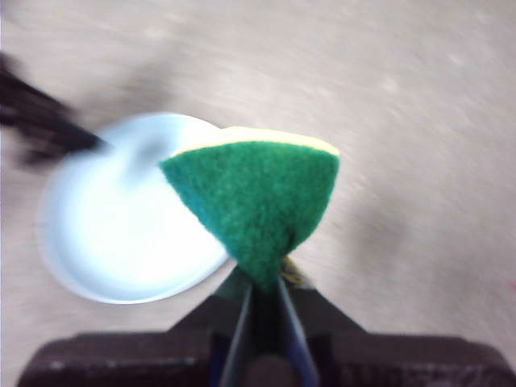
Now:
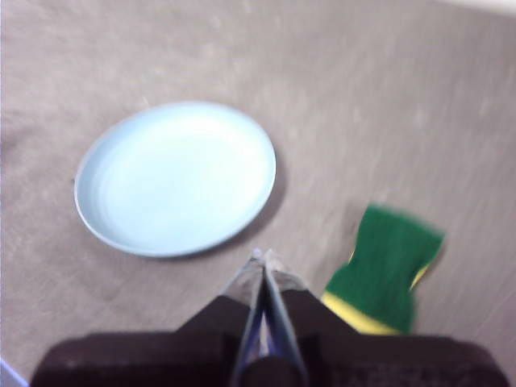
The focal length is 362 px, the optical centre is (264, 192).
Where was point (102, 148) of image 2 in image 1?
[63, 189]
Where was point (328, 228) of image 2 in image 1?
hidden
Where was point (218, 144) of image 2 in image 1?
hidden
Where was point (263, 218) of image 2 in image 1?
hidden
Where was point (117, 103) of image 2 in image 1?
hidden
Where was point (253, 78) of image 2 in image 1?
[207, 65]
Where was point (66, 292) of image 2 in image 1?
hidden
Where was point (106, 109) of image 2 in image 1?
hidden
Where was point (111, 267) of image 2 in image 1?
[104, 316]
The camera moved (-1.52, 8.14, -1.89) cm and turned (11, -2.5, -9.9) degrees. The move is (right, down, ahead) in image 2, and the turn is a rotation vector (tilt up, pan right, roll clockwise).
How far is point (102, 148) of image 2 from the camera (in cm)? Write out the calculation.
In image 1: (63, 189)
Lens distortion: small
With the camera's turn undone = (63, 189) rotated by (-11, 2.5, 9.9) degrees = (79, 225)
Shift in y = 225 - 148 = 77 px
Pixels from centre = 225 - 192 = 33 px
Depth = (focal length × move down - pixels from centre × move ahead) / shift = (362 × 8.14 - 33 × (-1.89)) / 77 = (2946.68 - (-62.37)) / 77 = 3009.05 / 77 = 39.1 cm
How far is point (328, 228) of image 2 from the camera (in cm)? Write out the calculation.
In image 1: hidden, so can't triangulate
Depth by eye ≈ 35.1 cm
